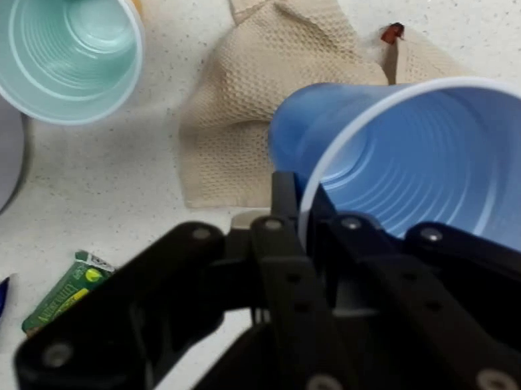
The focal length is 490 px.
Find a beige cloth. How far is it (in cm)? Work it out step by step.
Position in the image: (288, 48)
Edge pixels: (179, 170), (339, 7)
Size in the image = √((339 − 179)² + (170 − 7)²) = 228 px
Actual size ≈ 19.0 cm
Distance = focal length × actual size ÷ size in the image = 490 × 19.0 ÷ 228 = 40.8 cm
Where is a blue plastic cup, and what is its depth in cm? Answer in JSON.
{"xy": [442, 151], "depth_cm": 22.0}
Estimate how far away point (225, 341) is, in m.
0.123
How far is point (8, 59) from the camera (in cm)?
28.4
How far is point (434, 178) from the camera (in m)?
0.224
